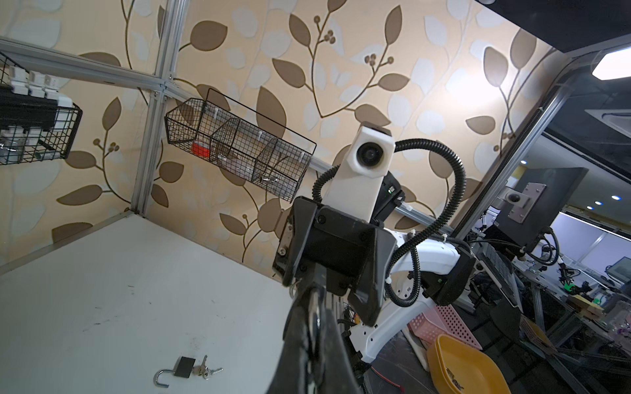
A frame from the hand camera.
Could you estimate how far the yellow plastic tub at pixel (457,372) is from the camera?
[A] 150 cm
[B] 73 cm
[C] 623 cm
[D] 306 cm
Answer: [B] 73 cm
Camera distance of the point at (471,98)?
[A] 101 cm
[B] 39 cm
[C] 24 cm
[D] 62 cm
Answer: [D] 62 cm
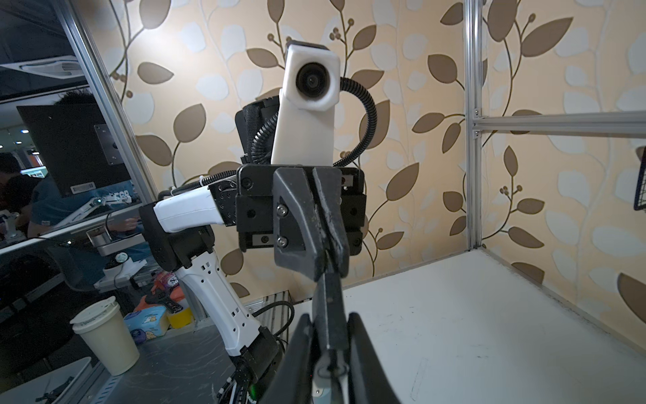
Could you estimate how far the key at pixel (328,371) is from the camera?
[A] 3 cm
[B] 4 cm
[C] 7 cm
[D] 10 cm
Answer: [C] 7 cm
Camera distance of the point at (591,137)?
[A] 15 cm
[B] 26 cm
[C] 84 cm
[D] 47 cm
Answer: [D] 47 cm
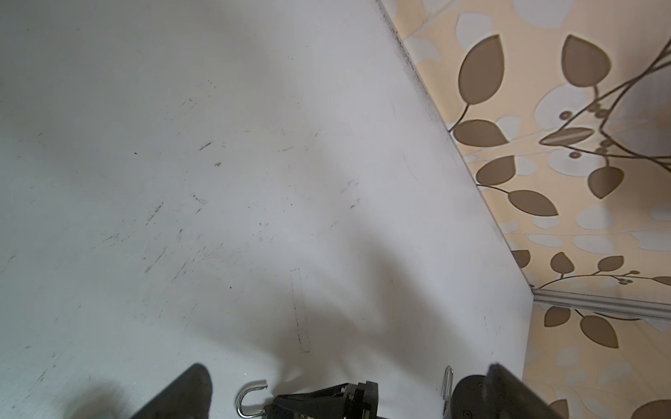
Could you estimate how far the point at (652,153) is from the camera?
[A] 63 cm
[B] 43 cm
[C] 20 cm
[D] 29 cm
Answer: [B] 43 cm
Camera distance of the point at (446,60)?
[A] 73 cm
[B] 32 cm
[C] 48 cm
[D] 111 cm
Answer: [C] 48 cm
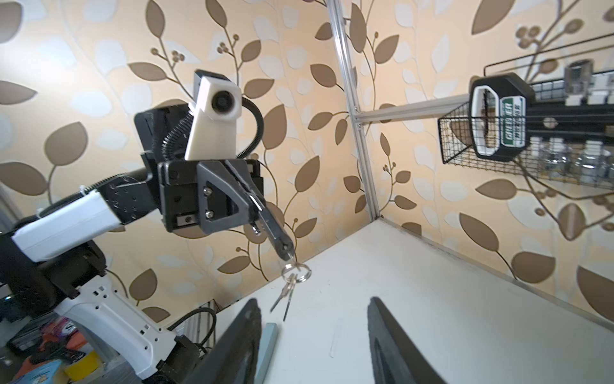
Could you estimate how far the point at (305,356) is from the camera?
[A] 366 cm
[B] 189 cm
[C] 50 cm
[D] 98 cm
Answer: [C] 50 cm
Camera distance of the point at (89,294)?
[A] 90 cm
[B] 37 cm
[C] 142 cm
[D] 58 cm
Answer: [B] 37 cm
